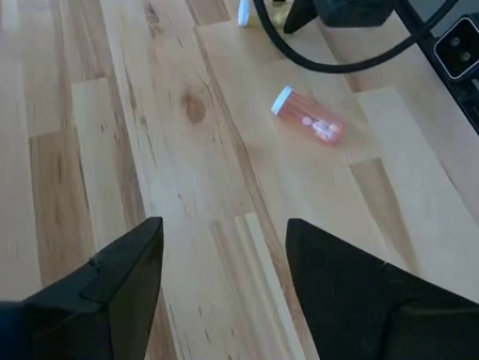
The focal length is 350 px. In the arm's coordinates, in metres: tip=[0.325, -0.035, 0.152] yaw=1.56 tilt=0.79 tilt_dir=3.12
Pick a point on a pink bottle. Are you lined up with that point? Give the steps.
Pink bottle: pixel (298, 108)
Where the gripper would land if it went straight down: (212, 294)
Gap right in the image ≈ 0.079 m
Gap up in the image ≈ 0.159 m
Image right, in the arm's axes = (cos(yaw), sin(yaw)) = (cos(1.56), sin(1.56)) = (0.011, 1.000)
Image up, in the arm's axes = (-sin(yaw), cos(yaw)) = (-1.000, 0.011)
Move = gap right × image right + gap up × image up = 0.079 × (0.011, 1.000) + 0.159 × (-1.000, 0.011) = (-0.158, 0.081) m
Target = tip + move = (0.325, -0.035) + (-0.158, 0.081) = (0.167, 0.046) m
Distance to move = √((-0.158)² + 0.081²) = 0.178 m
Lined up (within 0.02 m)? 0.178 ≥ 0.02, so no
